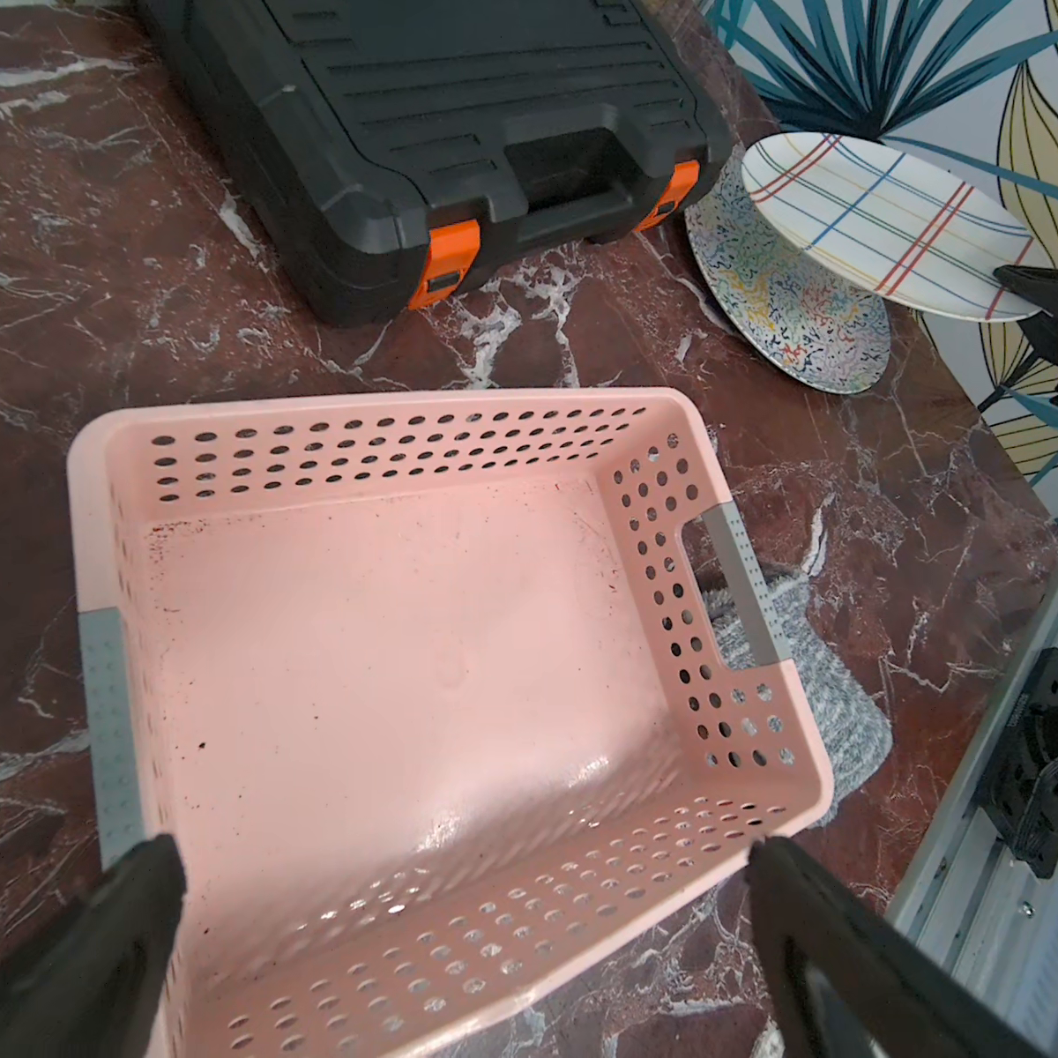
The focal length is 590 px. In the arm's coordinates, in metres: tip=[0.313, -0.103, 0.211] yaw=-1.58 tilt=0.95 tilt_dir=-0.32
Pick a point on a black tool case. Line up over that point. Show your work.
Black tool case: pixel (436, 141)
Where the gripper would land: (288, 826)
Offset right in the picture ≈ 0.032 m
Offset up in the picture ≈ 0.319 m
Picture right, in the arm's axes = (cos(yaw), sin(yaw)) = (cos(-1.58), sin(-1.58)) = (-0.009, -1.000)
Picture up, in the arm's axes = (-sin(yaw), cos(yaw)) = (1.000, -0.009)
Move = offset right × picture right + offset up × picture up = 0.032 × (-0.009, -1.000) + 0.319 × (1.000, -0.009) = (0.319, -0.035) m
Goal = tip + move = (0.313, -0.103) + (0.319, -0.035) = (0.632, -0.138) m
Distance to move = √(0.319² + (-0.035)²) = 0.321 m
Lined up before moving (within 0.02 m)? 0.321 ≥ 0.02, so no
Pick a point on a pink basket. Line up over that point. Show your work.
Pink basket: pixel (436, 733)
Where the gripper would land: (288, 826)
Offset right in the picture ≈ 0.068 m
Offset up in the picture ≈ 0.039 m
Picture right, in the arm's axes = (cos(yaw), sin(yaw)) = (cos(-1.58), sin(-1.58)) = (-0.009, -1.000)
Picture up, in the arm's axes = (-sin(yaw), cos(yaw)) = (1.000, -0.009)
Move = offset right × picture right + offset up × picture up = 0.068 × (-0.009, -1.000) + 0.039 × (1.000, -0.009) = (0.038, -0.068) m
Goal = tip + move = (0.313, -0.103) + (0.038, -0.068) = (0.351, -0.171) m
Distance to move = √(0.038² + (-0.068)²) = 0.078 m
Lined up before moving (within 0.02 m)? 0.078 ≥ 0.02, so no
